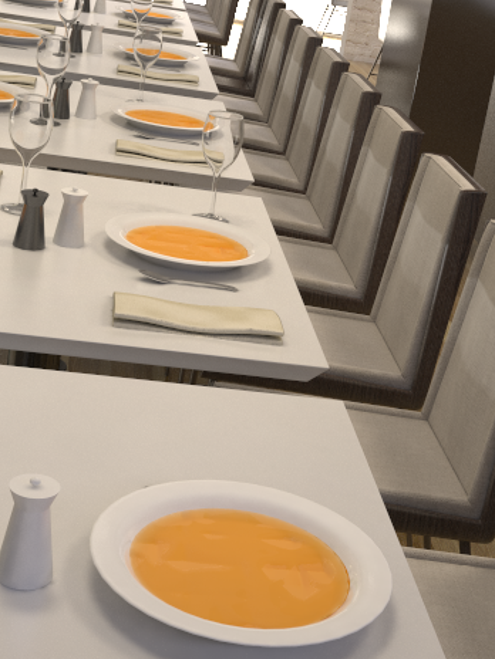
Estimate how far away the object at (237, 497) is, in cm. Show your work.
Endpoints: (91, 533), (390, 594)
Actual span ≈ 32.3 cm
Apparent span = √((390 - 91)² + (594 - 533)²) = 305 px
Focal length ≈ 1260 px
Depth = focal length · actual span / apparent span = 1260 · 32.3 / 305 = 133.4 cm
